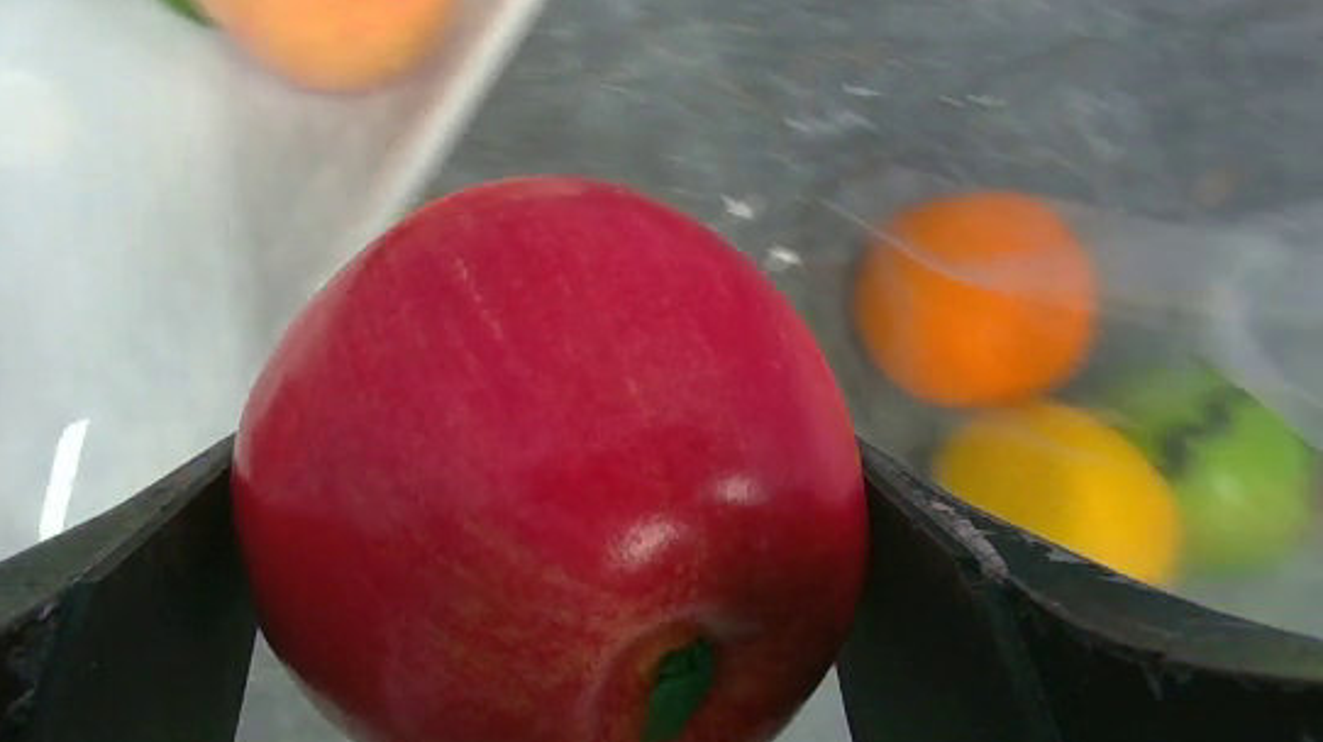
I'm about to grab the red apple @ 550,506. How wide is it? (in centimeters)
7.2 cm
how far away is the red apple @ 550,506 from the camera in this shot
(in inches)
3.6 in
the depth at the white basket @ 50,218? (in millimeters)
274 mm
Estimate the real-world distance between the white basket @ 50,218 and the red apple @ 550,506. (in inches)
9.5 in
